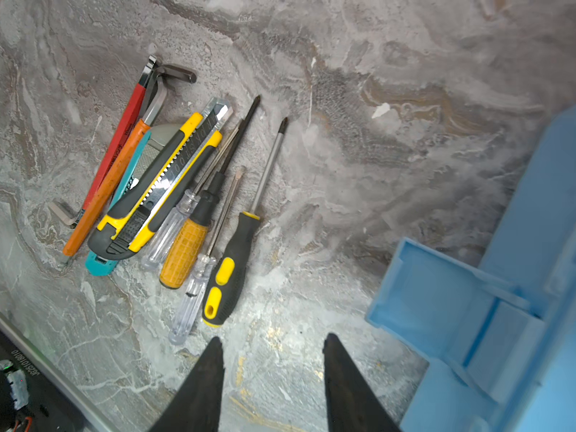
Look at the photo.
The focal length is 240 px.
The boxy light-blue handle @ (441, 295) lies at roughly 129 mm from the camera.
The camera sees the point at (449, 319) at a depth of 128 mm.
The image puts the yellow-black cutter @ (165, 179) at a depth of 193 mm.
